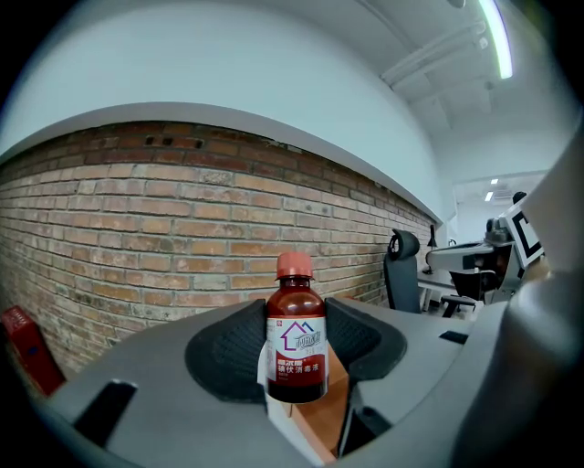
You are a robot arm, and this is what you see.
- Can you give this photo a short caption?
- A brown bottle with a red cap held in a gripper, with a brick wall behind it.
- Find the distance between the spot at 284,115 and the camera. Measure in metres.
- I'd estimate 0.337 meters.
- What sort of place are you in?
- An office-like room
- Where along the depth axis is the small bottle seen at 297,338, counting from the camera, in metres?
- 0.076 meters.
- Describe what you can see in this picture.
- Through a wide fisheye view, a brown bottle with a red cap and a white label stands out between dark gripper fingers above a grey surface, with a brick wall behind and an office chair and desk off to the right.
